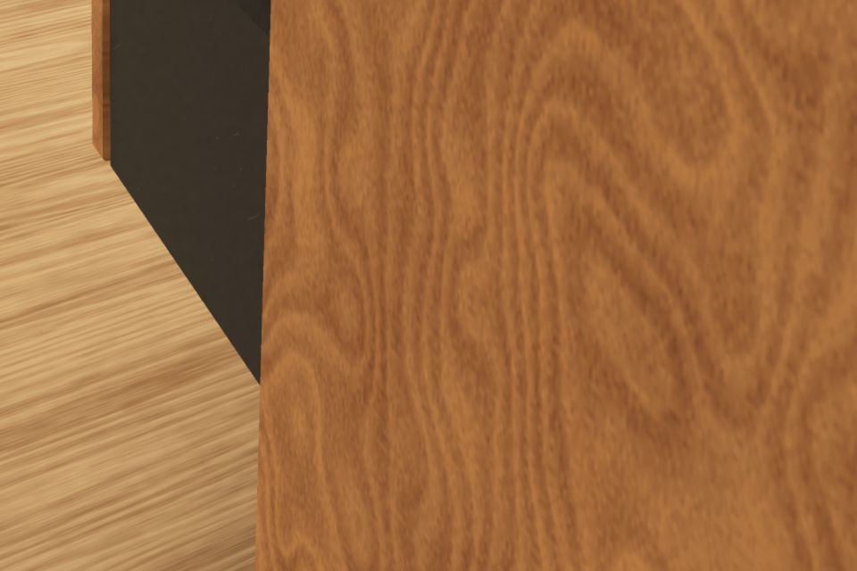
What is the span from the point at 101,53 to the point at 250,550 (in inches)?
5.71

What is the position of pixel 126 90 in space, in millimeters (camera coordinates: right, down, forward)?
(-76, -49, 538)

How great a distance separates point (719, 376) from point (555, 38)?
0.179 feet

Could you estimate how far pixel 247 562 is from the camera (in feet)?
1.930

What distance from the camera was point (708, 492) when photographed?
0.242m

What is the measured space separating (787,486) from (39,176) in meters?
0.656

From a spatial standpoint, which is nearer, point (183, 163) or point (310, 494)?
point (310, 494)

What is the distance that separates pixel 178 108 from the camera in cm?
49.1

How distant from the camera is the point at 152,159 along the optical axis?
520 millimetres

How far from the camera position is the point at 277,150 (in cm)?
38.6

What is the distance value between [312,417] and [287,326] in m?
0.019

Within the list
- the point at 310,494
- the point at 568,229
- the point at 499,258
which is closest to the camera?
the point at 568,229

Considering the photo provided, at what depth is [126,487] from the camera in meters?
0.623

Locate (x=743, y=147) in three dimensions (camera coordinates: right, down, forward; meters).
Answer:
(0.034, -0.015, 0.227)

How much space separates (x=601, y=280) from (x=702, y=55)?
0.039 m

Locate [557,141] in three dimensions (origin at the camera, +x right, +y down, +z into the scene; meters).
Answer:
(0.016, -0.018, 0.271)

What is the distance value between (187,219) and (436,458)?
184mm

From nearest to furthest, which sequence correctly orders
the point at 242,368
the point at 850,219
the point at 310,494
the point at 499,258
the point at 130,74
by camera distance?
the point at 850,219 → the point at 499,258 → the point at 310,494 → the point at 130,74 → the point at 242,368

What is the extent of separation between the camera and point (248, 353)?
45.5 cm

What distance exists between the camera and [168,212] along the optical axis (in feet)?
1.672

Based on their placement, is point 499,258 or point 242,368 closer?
point 499,258

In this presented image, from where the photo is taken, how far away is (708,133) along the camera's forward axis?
9.21 inches
